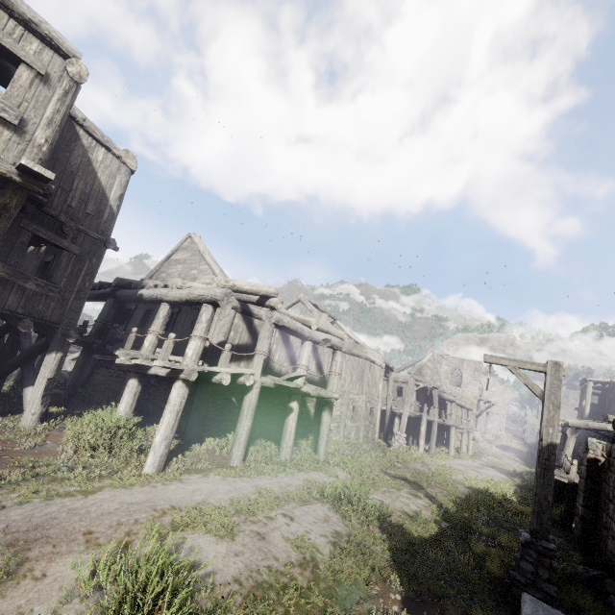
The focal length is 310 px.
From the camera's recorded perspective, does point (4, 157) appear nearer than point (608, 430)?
Yes

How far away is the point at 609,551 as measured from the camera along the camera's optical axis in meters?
8.66

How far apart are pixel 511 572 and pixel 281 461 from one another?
261 inches

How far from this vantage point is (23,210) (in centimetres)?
753

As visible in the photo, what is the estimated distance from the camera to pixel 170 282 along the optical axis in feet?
35.7

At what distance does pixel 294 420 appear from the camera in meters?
11.1

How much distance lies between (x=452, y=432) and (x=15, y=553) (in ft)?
101

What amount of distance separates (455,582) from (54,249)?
15.1 m

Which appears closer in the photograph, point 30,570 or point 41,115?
point 30,570

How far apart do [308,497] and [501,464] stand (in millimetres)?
30856

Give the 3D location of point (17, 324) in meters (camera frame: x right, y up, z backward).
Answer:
(-7.25, -0.42, -7.69)

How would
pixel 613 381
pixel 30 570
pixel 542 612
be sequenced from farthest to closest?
pixel 613 381
pixel 542 612
pixel 30 570

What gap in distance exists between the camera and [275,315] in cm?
1054

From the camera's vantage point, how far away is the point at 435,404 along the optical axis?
2570 centimetres

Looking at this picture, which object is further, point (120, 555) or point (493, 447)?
point (493, 447)

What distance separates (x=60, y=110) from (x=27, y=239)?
3385 mm

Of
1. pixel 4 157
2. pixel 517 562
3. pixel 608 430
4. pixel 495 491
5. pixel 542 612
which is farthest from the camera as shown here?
pixel 608 430

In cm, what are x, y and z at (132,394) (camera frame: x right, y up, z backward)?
(-527, -261, -923)

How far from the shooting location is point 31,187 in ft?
19.6

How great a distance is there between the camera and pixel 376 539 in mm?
6531

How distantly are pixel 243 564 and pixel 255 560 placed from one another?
222 mm

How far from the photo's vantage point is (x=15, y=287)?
767 centimetres

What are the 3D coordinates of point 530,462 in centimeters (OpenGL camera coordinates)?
(2768, -1923, -3809)
